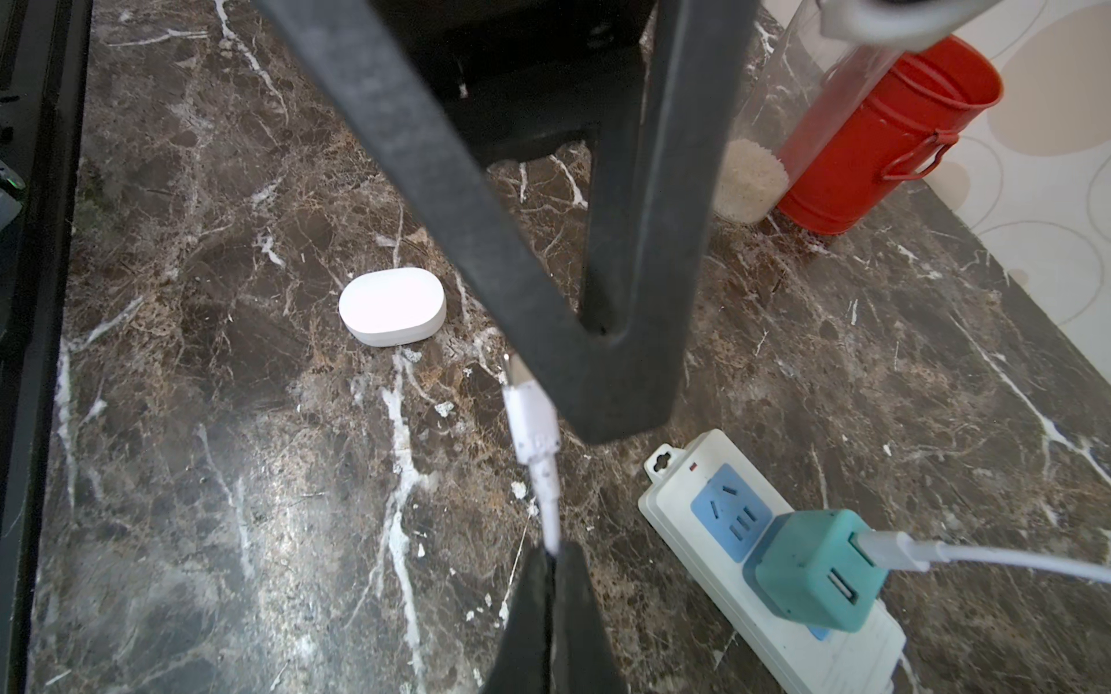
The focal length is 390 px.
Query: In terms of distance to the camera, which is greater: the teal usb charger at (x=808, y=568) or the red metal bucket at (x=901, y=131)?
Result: the red metal bucket
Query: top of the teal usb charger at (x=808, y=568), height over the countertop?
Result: about 7.7 centimeters
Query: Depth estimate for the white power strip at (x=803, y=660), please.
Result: about 18.1 centimeters
